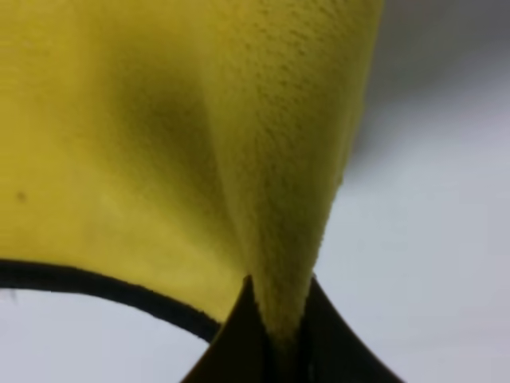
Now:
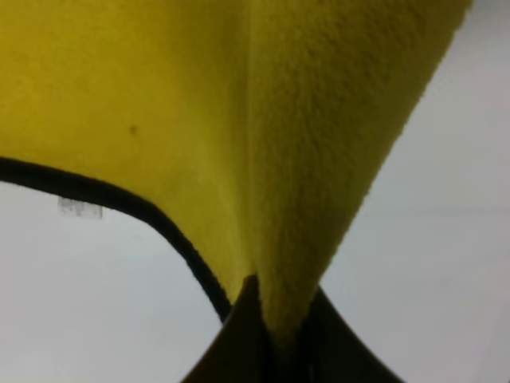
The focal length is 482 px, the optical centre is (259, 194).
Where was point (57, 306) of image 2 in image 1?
out of view
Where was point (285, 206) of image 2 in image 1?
moved
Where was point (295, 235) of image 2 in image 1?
moved
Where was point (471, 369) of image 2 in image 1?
out of view
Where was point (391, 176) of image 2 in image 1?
[484, 299]
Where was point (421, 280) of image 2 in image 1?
out of view
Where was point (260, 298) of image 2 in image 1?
on the gripper
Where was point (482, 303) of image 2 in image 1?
out of view
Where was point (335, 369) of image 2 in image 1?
on the gripper
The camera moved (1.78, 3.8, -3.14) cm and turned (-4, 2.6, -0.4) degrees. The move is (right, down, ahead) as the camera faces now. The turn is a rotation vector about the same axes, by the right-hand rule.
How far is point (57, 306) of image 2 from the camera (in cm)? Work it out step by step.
In image 1: out of view, so can't triangulate
Depth by eye ≈ 26.9 cm
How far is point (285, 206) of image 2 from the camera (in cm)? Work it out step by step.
In image 1: it moved, so can't triangulate
Depth by eye ≈ 10.4 cm
